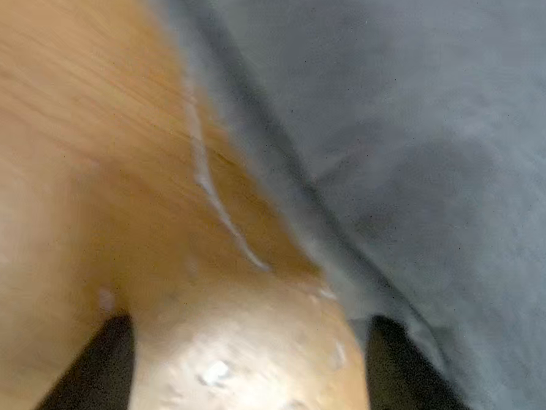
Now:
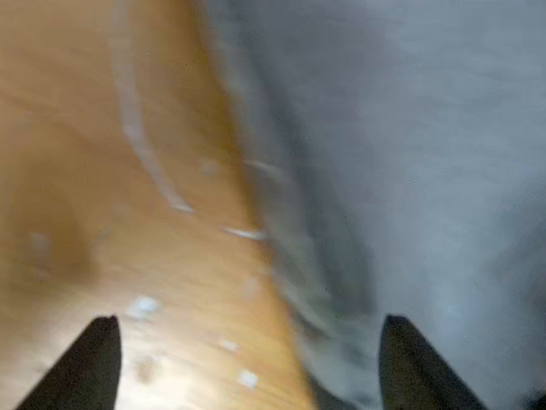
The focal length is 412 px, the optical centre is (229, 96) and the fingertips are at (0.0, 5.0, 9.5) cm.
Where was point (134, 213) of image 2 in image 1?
[206, 270]
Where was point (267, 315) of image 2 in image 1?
[354, 384]
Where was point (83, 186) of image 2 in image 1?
[151, 240]
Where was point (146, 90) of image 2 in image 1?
[216, 137]
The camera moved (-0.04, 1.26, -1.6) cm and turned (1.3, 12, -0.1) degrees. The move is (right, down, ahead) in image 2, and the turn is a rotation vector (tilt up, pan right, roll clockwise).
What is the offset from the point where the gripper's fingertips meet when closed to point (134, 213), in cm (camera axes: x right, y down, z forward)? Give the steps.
In image 1: (206, 270)
Lens distortion: small
Corrected for the turn = (206, 270) rotated by (-1.3, -12, 0.1) degrees = (116, 287)
Parallax in y = 287 - 213 = 74 px
Pixels from centre = 287 - 96 = 191 px
Depth = (focal length * move down - pixels from centre * move ahead) / parallax = (412 * 1.26 - 191 * (-1.6)) / 74 = (519.12 - (-305.6)) / 74 = 824.72 / 74 = 11.1 cm
Right of the camera ≈ -2.5 cm
Down from the camera ≈ 3.0 cm
Offset = (right, down, depth) - fingertips = (-2.5, 3.0, 11.1) - (0.0, 5.0, 9.5) = (-2.5, -2.0, 1.6) cm
Would the fingertips close on that exact spot? no
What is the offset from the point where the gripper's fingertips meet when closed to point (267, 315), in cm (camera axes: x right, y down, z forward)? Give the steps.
In image 1: (354, 384)
Lens distortion: small
Corrected for the turn = (354, 384) rotated by (-1.3, -12, 0.1) degrees = (265, 386)
Parallax in y = 386 - 315 = 71 px
Pixels from centre = 386 - 96 = 290 px
Depth = (focal length * move down - pixels from centre * move ahead) / parallax = (412 * 1.26 - 290 * (-1.6)) / 71 = (519.12 - (-464)) / 71 = 983.12 / 71 = 13.8 cm
Right of the camera ≈ 1.3 cm
Down from the camera ≈ 6.9 cm
Offset = (right, down, depth) - fingertips = (1.3, 6.9, 13.8) - (0.0, 5.0, 9.5) = (1.3, 1.9, 4.3) cm
Would the fingertips close on that exact spot? no
